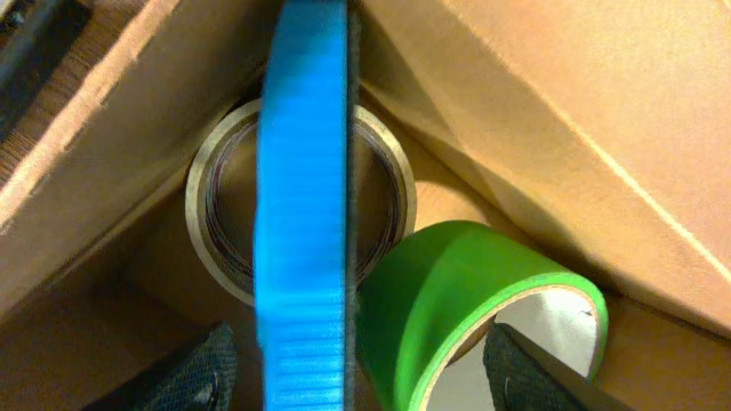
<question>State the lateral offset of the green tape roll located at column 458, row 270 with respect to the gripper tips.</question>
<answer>3 centimeters to the right</answer>
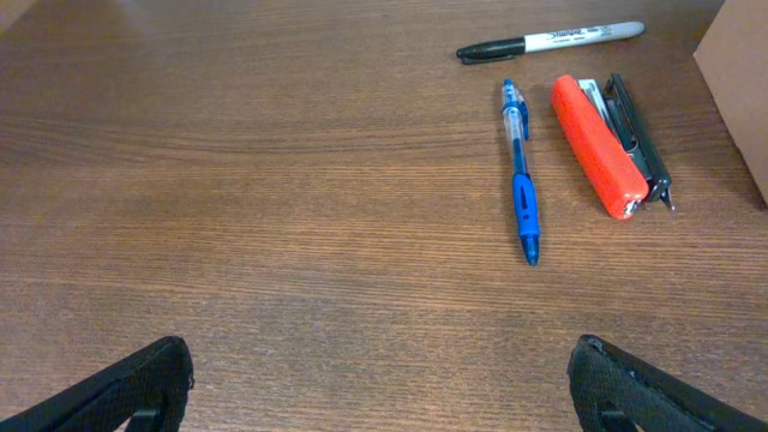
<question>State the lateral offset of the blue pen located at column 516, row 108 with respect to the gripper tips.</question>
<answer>9 centimeters to the right</answer>
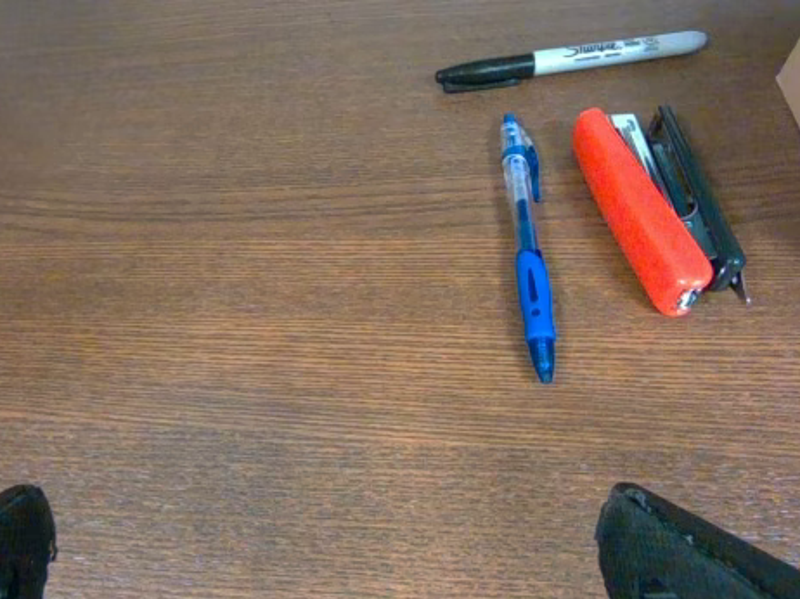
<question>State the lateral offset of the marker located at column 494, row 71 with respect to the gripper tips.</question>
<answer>9 centimeters to the right</answer>
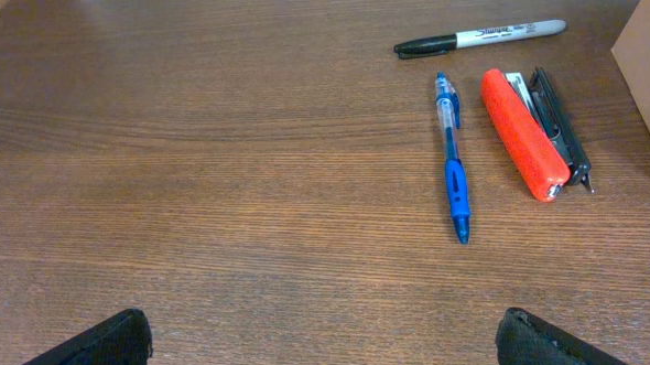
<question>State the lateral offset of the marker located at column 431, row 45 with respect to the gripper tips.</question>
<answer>9 centimeters to the right</answer>
